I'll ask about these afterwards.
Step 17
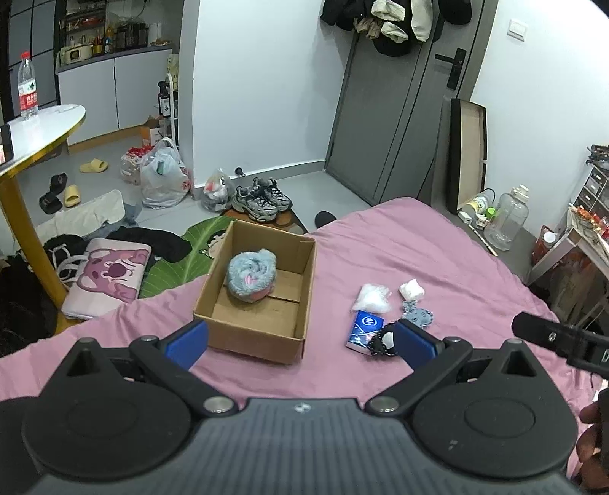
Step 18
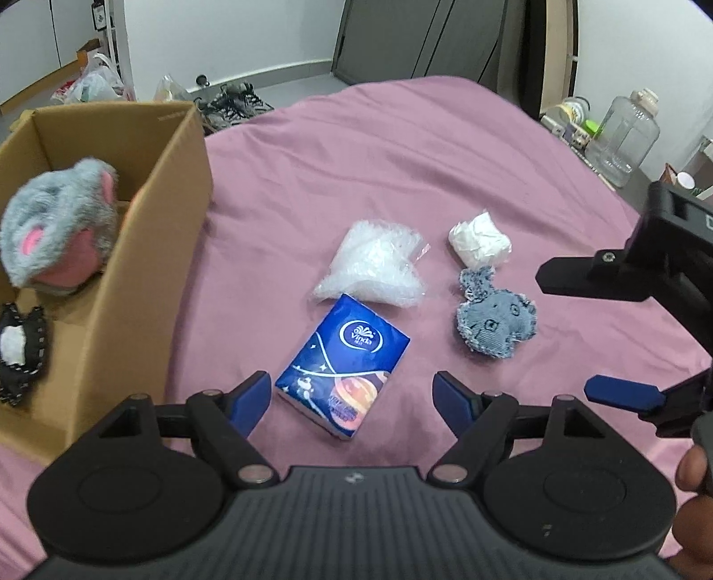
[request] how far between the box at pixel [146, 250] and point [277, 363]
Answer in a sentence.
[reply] Taking depth into account, the box at pixel [146, 250] and point [277, 363] are 9.7 centimeters apart.
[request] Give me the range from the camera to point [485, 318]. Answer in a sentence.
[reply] In this image, the depth of point [485, 318] is roughly 20.8 centimeters.
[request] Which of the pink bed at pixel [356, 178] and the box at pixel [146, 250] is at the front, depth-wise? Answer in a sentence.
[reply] Of the pink bed at pixel [356, 178] and the box at pixel [146, 250], nearest the camera position is the box.
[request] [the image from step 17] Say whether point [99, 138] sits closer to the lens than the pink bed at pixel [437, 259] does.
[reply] No.
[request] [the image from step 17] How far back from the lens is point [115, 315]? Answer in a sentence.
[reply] From the lens, point [115, 315] is about 40.1 centimeters away.
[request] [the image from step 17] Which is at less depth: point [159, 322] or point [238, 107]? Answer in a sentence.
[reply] Of point [238, 107] and point [159, 322], the one nearer the lens is point [159, 322].
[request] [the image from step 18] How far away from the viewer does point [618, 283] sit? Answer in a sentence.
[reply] Point [618, 283] sits 9.0 centimeters from the camera.
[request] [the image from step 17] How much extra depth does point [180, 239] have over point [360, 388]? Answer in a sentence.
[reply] Behind point [360, 388], at a greater camera distance, sits point [180, 239], by 75.5 centimeters.
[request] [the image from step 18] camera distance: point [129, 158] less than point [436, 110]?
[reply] Yes.
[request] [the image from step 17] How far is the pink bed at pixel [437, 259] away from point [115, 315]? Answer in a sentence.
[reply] As the crow flies, the pink bed at pixel [437, 259] to point [115, 315] is 69.1 centimeters.
